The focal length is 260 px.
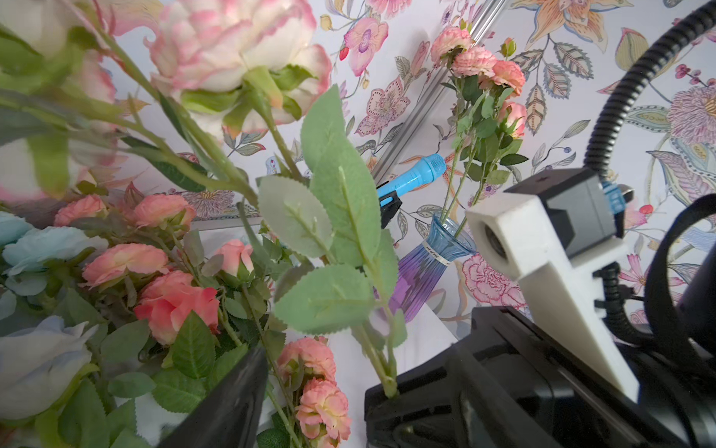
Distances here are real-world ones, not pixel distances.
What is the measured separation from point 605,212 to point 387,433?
5.16 inches

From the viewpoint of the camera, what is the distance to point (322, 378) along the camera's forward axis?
12.41 inches

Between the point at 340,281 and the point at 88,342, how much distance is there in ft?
0.783

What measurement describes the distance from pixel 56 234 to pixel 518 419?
0.373 meters

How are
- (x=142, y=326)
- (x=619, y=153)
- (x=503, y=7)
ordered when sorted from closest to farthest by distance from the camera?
1. (x=142, y=326)
2. (x=619, y=153)
3. (x=503, y=7)

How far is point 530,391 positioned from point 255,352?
10.9 centimetres

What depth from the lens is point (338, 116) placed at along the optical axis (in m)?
0.114

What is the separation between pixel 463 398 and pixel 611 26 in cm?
76.8

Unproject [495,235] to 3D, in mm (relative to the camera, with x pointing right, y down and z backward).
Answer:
(61, 4, -115)

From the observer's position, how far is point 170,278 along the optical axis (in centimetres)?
28.5

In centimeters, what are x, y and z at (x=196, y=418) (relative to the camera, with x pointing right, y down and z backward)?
(-3.9, 4.4, -6.5)

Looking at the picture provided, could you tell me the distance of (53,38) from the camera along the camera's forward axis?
3.05 inches

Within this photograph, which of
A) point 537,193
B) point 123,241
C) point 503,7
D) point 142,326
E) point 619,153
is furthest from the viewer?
point 503,7

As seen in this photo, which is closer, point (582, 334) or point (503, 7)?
point (582, 334)

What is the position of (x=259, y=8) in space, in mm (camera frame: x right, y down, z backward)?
(-35, -72, -90)

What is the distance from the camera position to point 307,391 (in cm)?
28.7

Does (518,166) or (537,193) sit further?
(518,166)

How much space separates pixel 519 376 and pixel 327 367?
0.254 meters

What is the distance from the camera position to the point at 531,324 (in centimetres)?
15.0

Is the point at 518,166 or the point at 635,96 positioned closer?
the point at 635,96

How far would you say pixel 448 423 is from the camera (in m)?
0.119

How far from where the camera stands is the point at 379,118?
631 mm

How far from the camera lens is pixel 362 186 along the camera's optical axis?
109 mm
